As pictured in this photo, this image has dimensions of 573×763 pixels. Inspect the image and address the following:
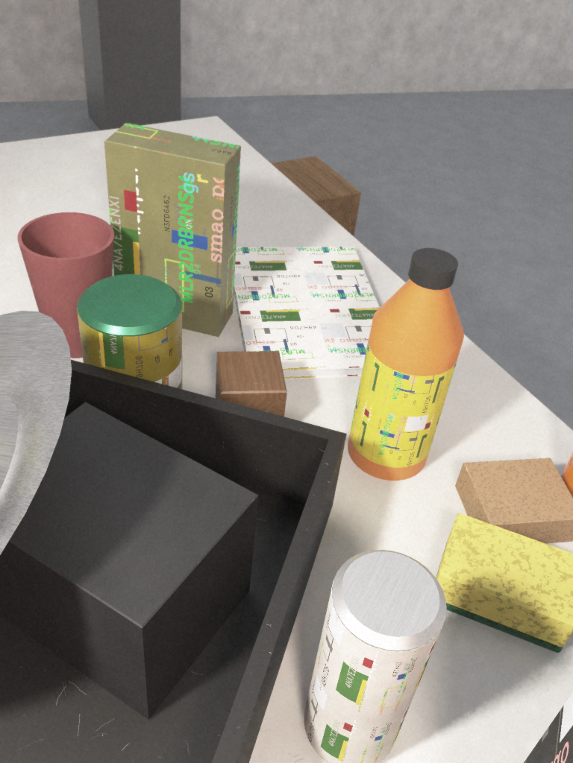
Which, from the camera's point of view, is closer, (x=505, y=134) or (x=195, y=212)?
(x=195, y=212)

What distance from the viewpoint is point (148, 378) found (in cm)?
54.3

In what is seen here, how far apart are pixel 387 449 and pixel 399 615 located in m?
0.229

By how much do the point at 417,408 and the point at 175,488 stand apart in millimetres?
191

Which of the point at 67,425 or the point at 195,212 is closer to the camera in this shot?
the point at 67,425

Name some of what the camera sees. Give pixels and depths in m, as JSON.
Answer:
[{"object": "cup", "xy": [66, 274], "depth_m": 0.585}]

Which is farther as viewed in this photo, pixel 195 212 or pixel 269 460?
pixel 195 212

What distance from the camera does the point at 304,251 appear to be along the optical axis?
80.0cm

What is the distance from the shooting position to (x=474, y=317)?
198.7 cm

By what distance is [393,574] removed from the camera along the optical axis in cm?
35.1

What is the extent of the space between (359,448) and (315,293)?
0.219 metres

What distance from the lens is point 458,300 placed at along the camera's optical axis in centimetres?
204.0

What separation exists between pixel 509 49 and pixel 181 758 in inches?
135.04

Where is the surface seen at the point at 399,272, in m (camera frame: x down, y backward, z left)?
(-0.309, -2.123, -0.320)

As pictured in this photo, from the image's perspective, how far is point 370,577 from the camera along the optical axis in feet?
1.141

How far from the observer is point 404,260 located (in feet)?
7.134

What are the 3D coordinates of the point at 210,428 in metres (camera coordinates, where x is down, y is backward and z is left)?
(0.033, -0.524, 0.053)

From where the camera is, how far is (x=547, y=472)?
0.559 metres
